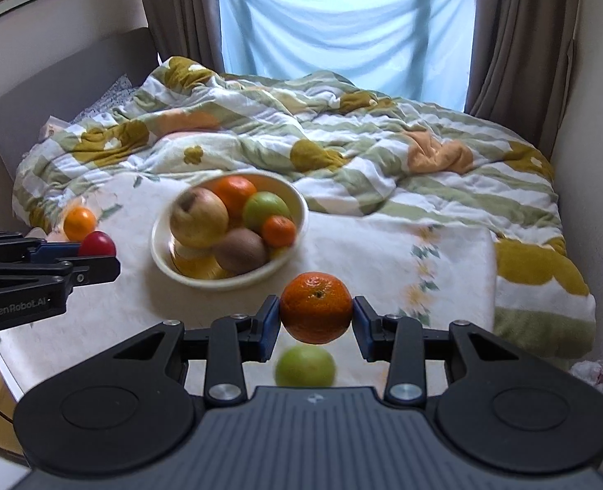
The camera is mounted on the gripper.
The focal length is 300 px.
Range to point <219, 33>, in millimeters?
Roughly 1258 mm.
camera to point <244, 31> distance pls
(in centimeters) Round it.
The depth is 134 cm.
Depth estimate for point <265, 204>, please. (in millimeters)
Looks like 337 mm.
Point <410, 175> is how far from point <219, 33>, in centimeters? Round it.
The distance is about 125 cm.
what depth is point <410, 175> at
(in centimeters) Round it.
Around 75 cm.
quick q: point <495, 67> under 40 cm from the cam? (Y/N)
N
